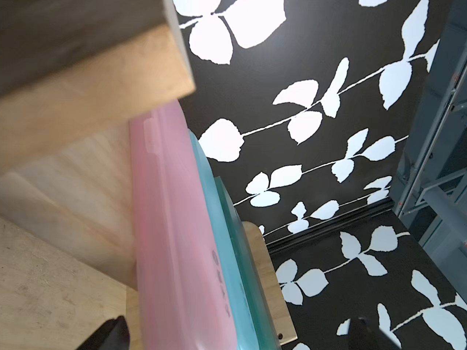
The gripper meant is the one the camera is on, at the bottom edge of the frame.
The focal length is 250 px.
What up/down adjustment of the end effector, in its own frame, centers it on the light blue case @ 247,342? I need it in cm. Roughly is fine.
down by 8 centimetres
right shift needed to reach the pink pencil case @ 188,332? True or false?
false
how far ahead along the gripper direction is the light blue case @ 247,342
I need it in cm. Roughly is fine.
around 5 centimetres
